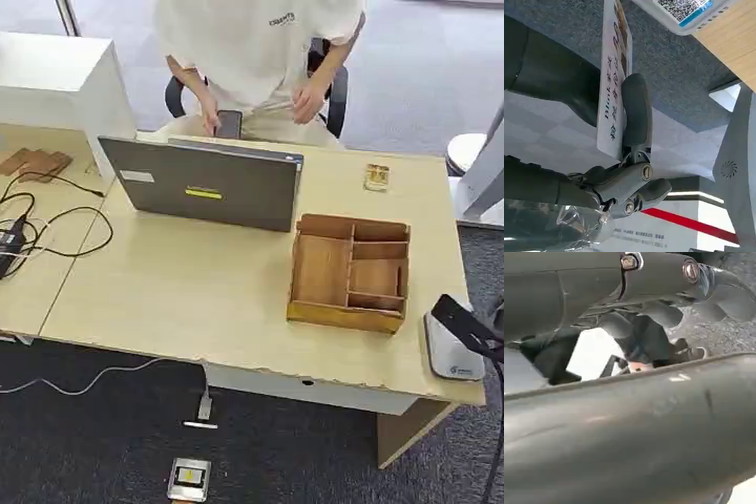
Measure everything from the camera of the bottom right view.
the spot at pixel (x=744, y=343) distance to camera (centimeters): 88
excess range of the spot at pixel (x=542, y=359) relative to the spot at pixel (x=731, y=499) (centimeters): 27
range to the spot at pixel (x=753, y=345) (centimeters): 85
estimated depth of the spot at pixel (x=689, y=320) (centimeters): 114
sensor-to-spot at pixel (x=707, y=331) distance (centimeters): 103
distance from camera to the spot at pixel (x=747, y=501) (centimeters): 52
